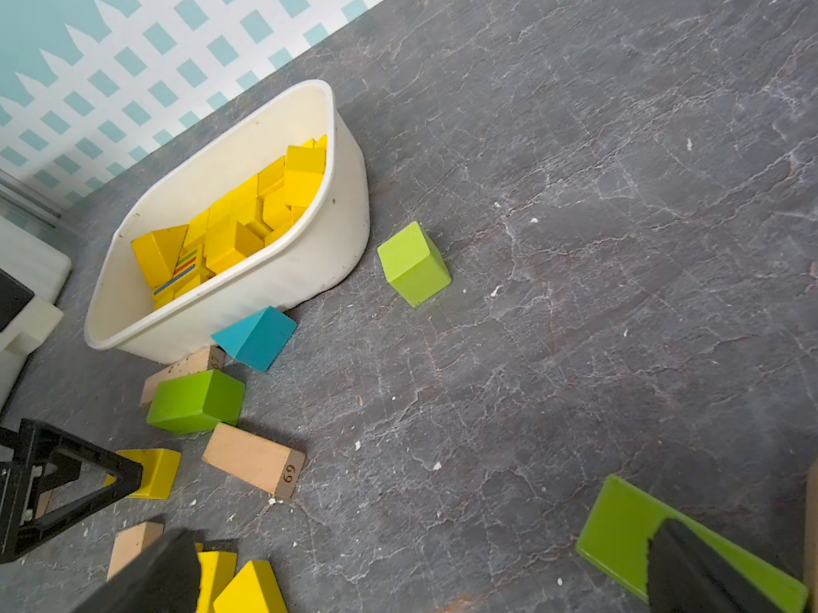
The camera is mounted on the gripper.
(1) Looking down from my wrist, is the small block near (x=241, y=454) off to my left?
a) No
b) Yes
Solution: b
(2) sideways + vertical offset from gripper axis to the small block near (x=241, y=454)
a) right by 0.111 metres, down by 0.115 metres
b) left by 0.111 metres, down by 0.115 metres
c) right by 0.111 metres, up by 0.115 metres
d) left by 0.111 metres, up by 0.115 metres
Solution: b
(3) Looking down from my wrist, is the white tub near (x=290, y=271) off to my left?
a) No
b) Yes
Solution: b
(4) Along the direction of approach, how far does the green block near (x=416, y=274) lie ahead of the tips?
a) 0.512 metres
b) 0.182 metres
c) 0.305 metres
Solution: b
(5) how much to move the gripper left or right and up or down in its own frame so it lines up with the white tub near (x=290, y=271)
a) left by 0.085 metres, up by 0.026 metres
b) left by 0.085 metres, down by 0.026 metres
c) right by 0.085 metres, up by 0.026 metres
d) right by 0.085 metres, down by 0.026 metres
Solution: b
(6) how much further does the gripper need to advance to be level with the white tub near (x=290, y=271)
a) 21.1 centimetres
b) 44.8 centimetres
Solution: a
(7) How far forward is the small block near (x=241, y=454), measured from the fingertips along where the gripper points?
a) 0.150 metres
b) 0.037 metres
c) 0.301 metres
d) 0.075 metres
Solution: a
